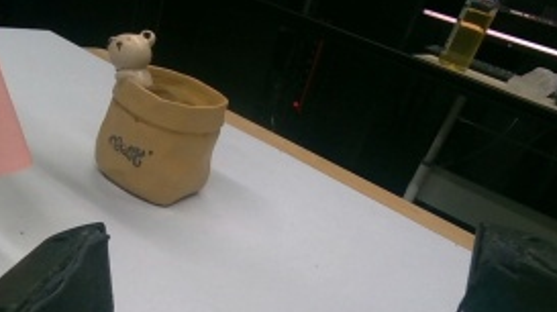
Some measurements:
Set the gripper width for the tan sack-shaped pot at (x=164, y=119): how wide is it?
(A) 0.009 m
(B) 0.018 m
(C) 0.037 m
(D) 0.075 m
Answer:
(D) 0.075 m
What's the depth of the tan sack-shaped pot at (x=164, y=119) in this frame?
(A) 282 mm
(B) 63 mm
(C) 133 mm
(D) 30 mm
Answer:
(A) 282 mm
